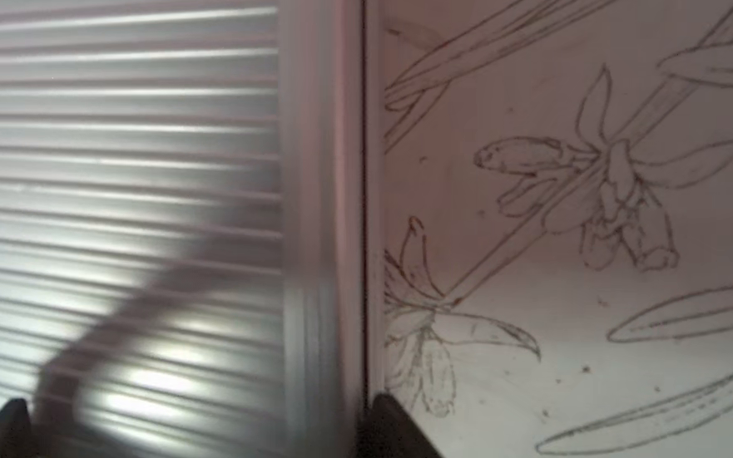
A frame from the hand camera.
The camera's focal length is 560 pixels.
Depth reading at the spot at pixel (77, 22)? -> Looks like 75 mm.
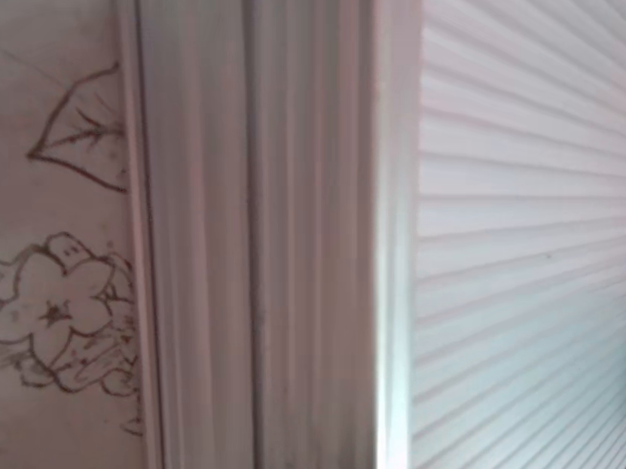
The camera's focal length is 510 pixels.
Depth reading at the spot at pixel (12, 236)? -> Looks like 88 mm.
